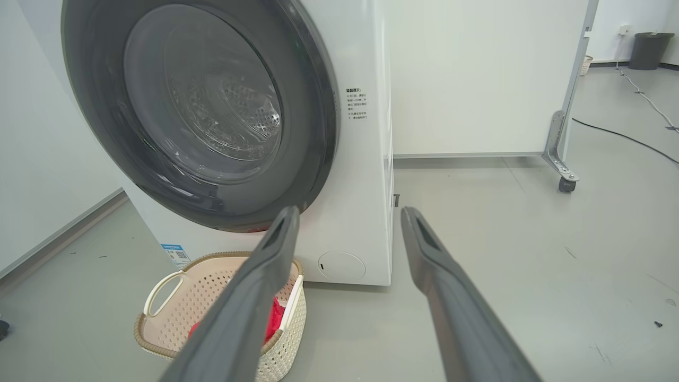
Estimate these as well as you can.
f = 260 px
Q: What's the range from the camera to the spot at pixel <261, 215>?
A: 46.6 centimeters
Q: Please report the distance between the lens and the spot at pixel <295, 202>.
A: 43.2 centimeters
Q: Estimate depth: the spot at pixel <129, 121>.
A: 46.8 centimeters
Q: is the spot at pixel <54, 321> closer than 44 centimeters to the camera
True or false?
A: false
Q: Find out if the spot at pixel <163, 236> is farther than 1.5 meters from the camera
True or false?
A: false
